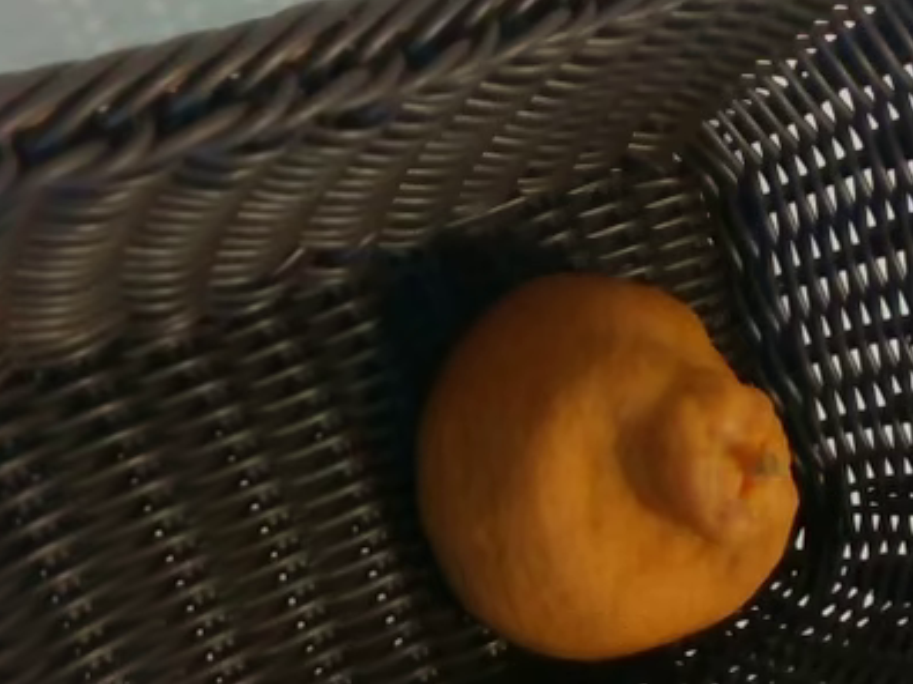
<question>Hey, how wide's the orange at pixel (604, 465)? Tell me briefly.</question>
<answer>About 57 millimetres, judging by the image.</answer>
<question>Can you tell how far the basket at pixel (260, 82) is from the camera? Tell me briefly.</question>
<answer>Approximately 131 millimetres.</answer>
